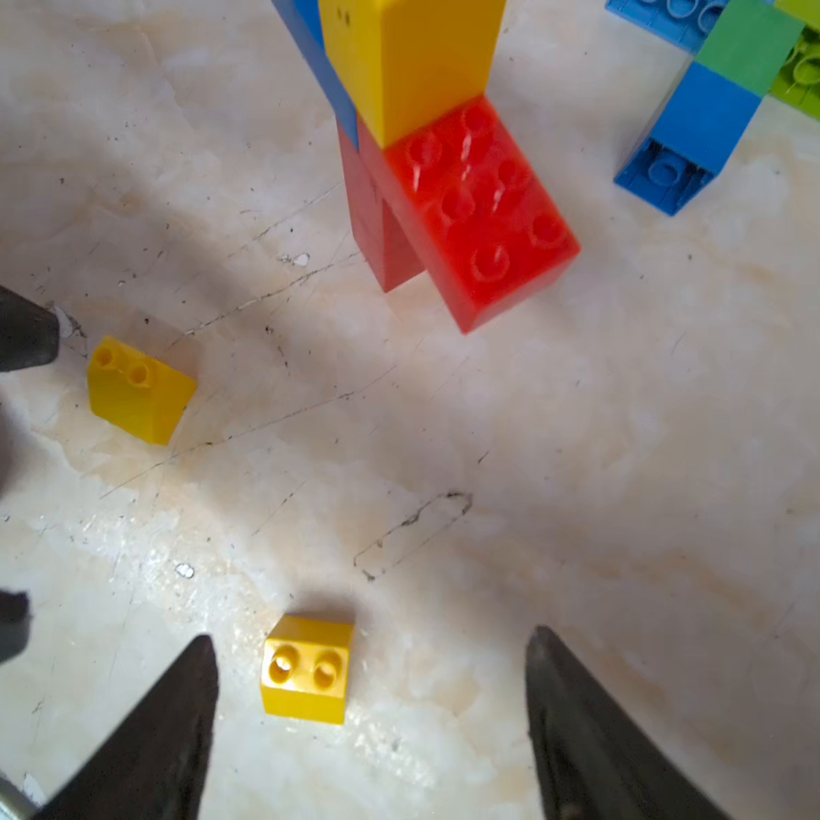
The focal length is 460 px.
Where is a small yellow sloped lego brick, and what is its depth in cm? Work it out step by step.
Position in the image: (305, 653)
Endpoints: (262, 662), (347, 674)
Apparent span = sqrt((347 - 262)**2 + (674 - 662)**2) = 86 px
Real span ~ 3.1 cm
Depth = focal length * real span / apparent span = 460 * 3.1 / 86 = 16.6 cm
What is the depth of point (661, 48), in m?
0.23
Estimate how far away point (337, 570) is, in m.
0.20
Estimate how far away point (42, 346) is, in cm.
13.3
